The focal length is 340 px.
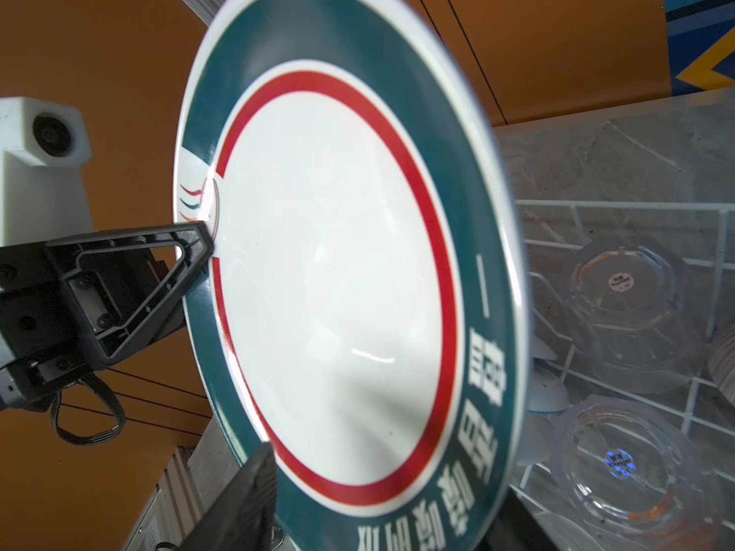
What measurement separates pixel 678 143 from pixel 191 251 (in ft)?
1.496

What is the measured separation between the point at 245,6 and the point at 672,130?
17.44 inches

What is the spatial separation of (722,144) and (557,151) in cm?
15.1

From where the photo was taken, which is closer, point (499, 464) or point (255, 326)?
point (499, 464)

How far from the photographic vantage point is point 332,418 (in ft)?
0.407

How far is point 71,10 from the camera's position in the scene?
502 mm

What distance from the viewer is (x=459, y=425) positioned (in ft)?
0.248

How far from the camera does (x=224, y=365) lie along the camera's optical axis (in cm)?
17.6

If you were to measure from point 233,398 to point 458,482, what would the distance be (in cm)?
13.2

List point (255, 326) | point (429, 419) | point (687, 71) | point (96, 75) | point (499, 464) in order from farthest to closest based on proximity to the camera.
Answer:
1. point (96, 75)
2. point (687, 71)
3. point (255, 326)
4. point (429, 419)
5. point (499, 464)

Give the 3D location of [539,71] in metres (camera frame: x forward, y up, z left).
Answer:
(0.441, 0.255, -0.229)

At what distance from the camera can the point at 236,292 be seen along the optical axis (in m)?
0.164

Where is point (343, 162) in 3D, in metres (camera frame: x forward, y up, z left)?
(0.094, 0.030, 0.007)

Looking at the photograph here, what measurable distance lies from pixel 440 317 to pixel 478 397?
0.018 metres

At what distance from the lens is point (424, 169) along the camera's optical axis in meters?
0.071

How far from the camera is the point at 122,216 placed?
1.927 feet

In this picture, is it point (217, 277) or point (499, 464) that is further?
point (217, 277)

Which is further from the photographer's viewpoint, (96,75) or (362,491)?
(96,75)

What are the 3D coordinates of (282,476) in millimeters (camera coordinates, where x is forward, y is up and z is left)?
(143, -79, 36)

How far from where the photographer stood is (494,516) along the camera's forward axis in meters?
0.066

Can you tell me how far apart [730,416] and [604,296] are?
0.418 ft

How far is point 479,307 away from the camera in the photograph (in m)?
0.064

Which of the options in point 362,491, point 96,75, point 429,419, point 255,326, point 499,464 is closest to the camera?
point 499,464
